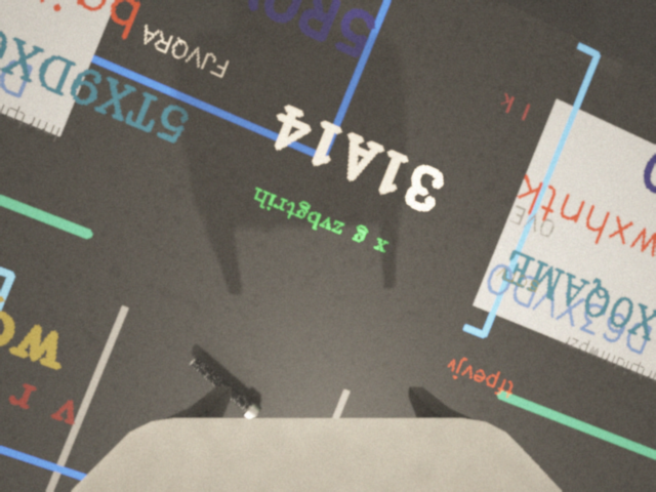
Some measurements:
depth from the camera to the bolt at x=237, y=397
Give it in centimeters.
I'd estimate 16.6 centimeters.

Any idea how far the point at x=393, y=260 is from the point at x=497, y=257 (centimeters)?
approx 6.2 centimeters

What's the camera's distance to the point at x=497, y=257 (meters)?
It's roughly 0.179 meters from the lens.

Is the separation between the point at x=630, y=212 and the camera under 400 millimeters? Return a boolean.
true

